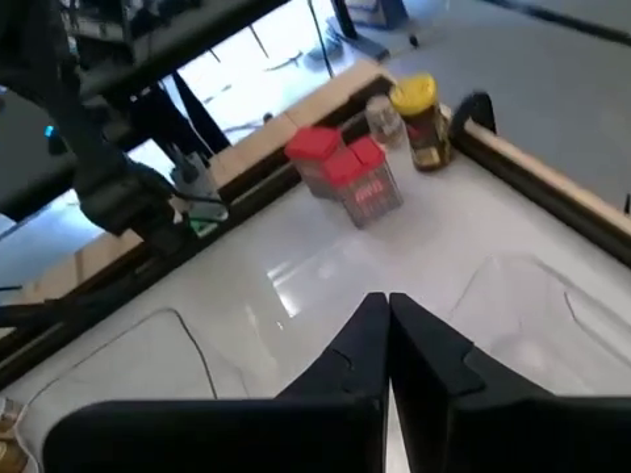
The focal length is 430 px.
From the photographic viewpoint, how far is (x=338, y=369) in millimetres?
65

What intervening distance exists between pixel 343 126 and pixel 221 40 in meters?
0.309

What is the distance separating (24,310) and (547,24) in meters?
2.317

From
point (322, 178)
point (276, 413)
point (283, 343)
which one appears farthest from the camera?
point (322, 178)

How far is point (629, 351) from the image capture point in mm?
315

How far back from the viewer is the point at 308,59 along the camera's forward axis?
2.606 metres

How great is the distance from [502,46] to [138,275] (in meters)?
2.041

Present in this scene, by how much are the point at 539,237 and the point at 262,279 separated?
315 millimetres

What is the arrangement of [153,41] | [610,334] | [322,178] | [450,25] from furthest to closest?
[450,25] → [153,41] → [322,178] → [610,334]

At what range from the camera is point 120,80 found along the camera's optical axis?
721 mm

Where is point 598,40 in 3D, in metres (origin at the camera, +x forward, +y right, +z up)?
(1.751, 1.239, 0.861)

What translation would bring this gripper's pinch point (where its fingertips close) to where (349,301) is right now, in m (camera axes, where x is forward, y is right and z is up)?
(0.345, 0.017, -0.051)

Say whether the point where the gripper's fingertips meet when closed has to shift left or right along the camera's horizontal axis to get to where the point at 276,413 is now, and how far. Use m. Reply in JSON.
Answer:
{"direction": "left", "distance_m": 0.023}

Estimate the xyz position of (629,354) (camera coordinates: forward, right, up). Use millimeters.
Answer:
(314, 247, -93)

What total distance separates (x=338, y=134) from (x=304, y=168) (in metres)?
0.062

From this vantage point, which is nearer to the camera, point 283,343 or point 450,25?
point 283,343

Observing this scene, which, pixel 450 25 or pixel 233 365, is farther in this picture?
pixel 450 25

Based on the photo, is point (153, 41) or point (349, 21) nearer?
point (153, 41)

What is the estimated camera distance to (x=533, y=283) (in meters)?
0.380

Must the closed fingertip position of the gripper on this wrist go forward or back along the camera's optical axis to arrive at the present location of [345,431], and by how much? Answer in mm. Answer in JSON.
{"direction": "back", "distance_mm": 74}

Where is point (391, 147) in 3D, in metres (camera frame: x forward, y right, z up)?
(0.566, 0.103, 0.119)

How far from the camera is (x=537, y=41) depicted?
6.271 feet

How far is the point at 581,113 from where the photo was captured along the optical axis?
1548 millimetres

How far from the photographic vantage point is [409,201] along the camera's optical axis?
0.501 m

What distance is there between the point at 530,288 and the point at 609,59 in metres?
1.815

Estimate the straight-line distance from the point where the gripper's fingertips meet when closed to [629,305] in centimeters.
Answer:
33.4

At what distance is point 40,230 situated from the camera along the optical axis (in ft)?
8.704
